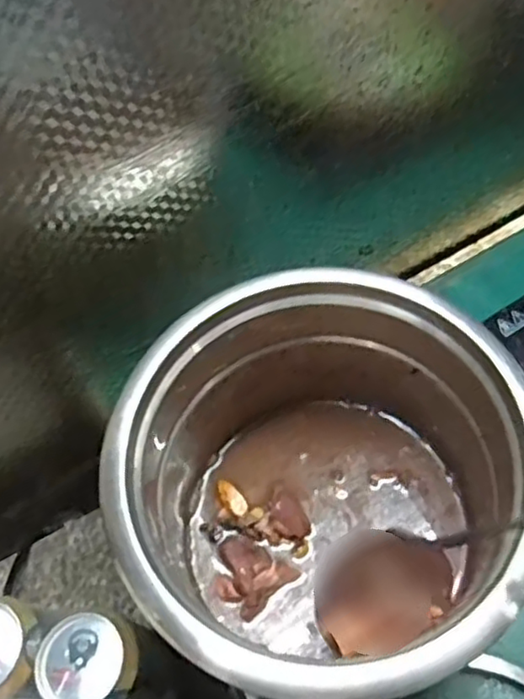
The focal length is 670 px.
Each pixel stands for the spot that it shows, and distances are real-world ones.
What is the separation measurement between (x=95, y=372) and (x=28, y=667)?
310mm

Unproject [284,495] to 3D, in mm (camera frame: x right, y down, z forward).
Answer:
(19, 120, 559)

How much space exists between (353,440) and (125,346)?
0.250 metres

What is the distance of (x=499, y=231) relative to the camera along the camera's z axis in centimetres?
79.0

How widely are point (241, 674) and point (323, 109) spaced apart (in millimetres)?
432

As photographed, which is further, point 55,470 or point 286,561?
point 55,470

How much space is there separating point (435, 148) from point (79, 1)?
1.410ft

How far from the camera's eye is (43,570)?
2.041 feet

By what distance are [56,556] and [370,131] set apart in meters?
0.478

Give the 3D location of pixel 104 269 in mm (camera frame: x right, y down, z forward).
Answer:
(-151, -77, 641)

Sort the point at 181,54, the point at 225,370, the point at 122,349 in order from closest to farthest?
1. the point at 225,370
2. the point at 181,54
3. the point at 122,349

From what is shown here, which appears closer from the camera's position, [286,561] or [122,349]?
[286,561]

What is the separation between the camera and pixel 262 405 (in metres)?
0.549

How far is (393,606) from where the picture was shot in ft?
1.363

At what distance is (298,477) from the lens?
57.7cm

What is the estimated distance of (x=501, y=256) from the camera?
29.84 inches

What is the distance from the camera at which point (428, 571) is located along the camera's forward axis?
0.410 m

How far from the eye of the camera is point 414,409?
0.546 metres

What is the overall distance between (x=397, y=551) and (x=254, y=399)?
0.177m

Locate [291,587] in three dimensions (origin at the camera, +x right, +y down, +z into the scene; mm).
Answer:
(24, 185, 528)

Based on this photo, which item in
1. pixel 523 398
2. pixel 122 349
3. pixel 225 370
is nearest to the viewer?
pixel 523 398

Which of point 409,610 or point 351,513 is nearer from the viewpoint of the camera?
point 409,610

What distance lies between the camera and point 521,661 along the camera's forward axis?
0.524 meters
